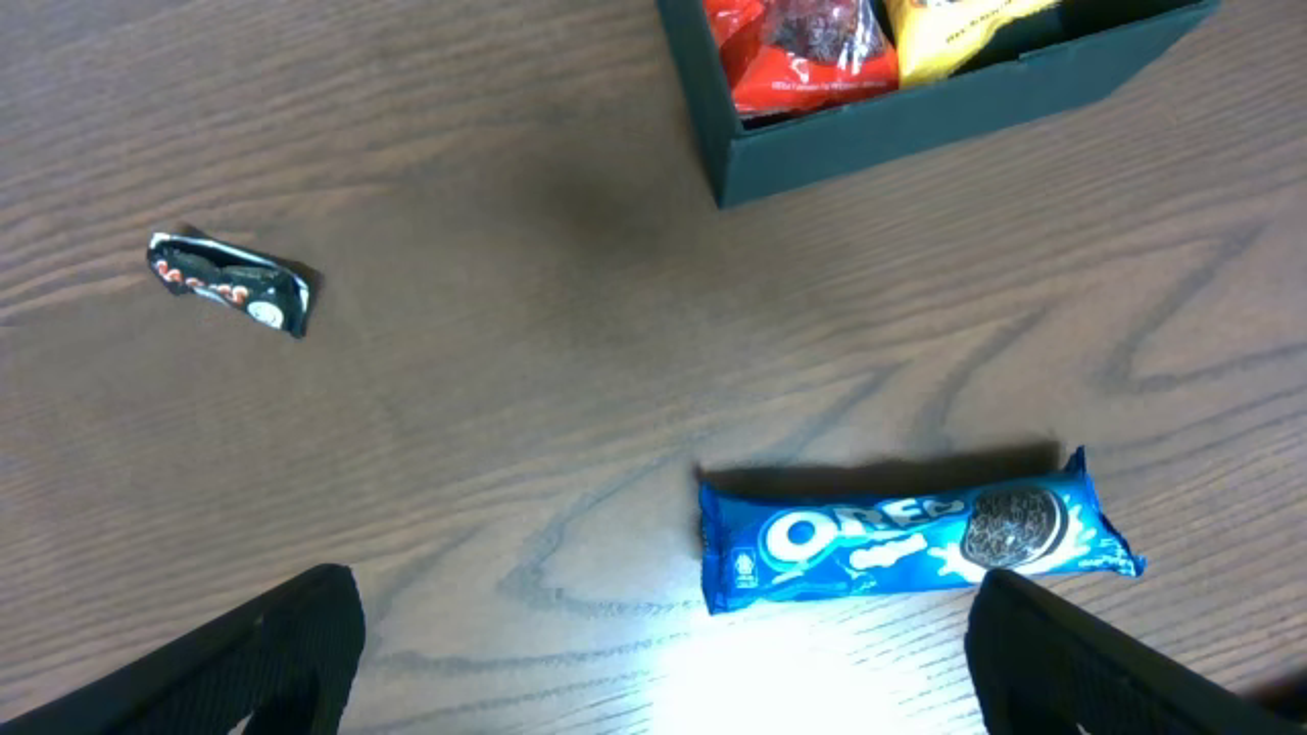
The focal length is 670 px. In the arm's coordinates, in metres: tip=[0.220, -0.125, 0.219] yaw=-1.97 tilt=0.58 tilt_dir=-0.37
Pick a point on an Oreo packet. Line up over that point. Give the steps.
Oreo packet: pixel (879, 544)
Going straight down, the gripper lands at: (665, 495)
Error right in the image ≈ 0.089 m
Error up in the image ≈ -0.017 m
Image right, in the arm's axes = (cos(yaw), sin(yaw)) = (cos(-1.97), sin(-1.97)) = (-0.389, -0.921)
Image up, in the arm's axes = (-sin(yaw), cos(yaw)) = (0.921, -0.389)
Move = error right × image right + error up × image up = 0.089 × (-0.389, -0.921) + (-0.017) × (0.921, -0.389) = (-0.050, -0.075) m
Target = tip + move = (0.220, -0.125) + (-0.050, -0.075) = (0.170, -0.200) m
Distance to move = √((-0.050)² + (-0.075)²) = 0.090 m
Lined up before moving (within 0.02 m)? 0.090 ≥ 0.02, so no
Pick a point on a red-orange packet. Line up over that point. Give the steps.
Red-orange packet: pixel (809, 60)
Going straight down, the gripper lands at: (665, 495)
Error right in the image ≈ 0.061 m
Error up in the image ≈ 0.187 m
Image right, in the arm's axes = (cos(yaw), sin(yaw)) = (cos(-1.97), sin(-1.97)) = (-0.389, -0.921)
Image up, in the arm's axes = (-sin(yaw), cos(yaw)) = (0.921, -0.389)
Move = error right × image right + error up × image up = 0.061 × (-0.389, -0.921) + 0.187 × (0.921, -0.389) = (0.148, -0.129) m
Target = tip + move = (0.220, -0.125) + (0.148, -0.129) = (0.368, -0.254) m
Distance to move = √(0.148² + (-0.129)²) = 0.196 m
Lined up before moving (within 0.02 m)? 0.196 ≥ 0.02, so no
